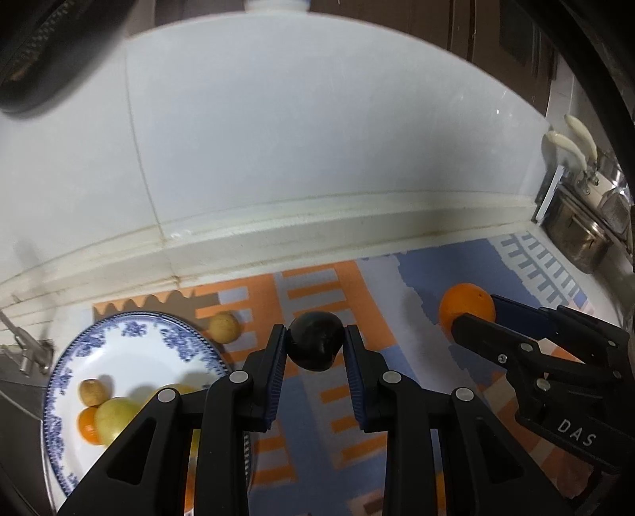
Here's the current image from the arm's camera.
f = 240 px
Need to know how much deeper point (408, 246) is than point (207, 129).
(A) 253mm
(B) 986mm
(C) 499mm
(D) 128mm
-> (D)
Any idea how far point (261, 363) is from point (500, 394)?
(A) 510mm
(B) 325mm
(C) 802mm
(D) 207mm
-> (D)
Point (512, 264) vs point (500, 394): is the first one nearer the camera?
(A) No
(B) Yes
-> (A)
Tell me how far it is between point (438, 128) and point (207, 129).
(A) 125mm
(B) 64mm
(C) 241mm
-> (C)
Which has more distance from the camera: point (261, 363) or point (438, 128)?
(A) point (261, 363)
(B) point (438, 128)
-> (B)
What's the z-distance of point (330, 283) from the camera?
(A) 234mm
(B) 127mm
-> (A)
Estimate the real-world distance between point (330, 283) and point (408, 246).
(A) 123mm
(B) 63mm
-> (A)
